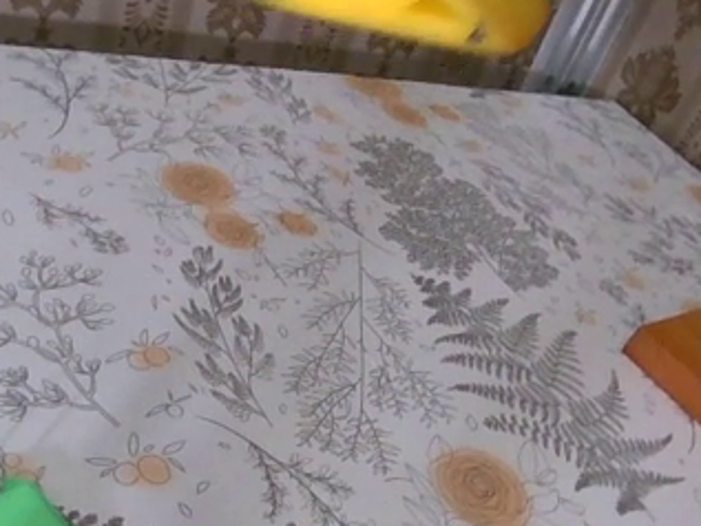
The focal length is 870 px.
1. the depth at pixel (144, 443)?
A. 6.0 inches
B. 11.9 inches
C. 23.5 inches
B
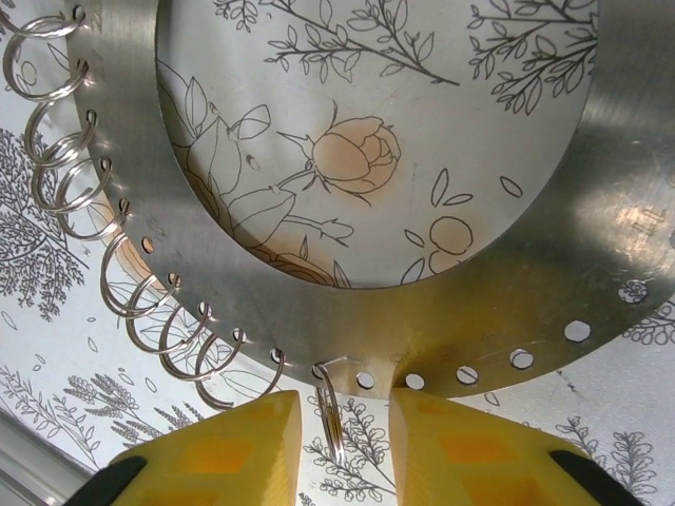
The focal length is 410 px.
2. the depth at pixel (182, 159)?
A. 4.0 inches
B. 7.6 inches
A
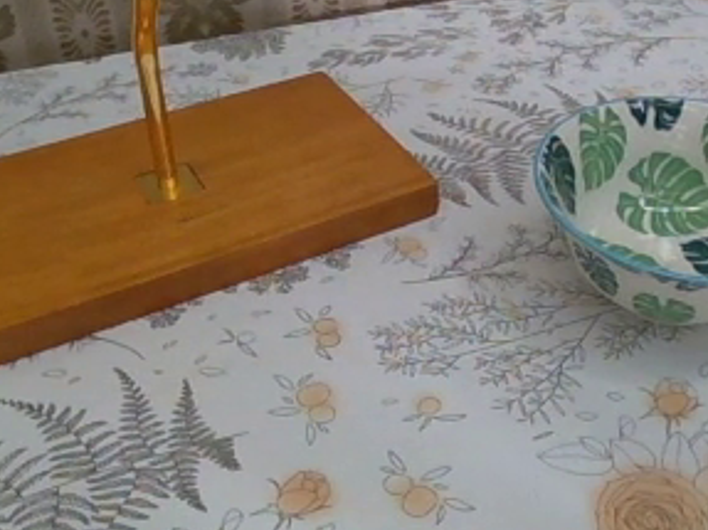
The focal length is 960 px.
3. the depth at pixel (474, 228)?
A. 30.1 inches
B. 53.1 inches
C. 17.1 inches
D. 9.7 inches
C
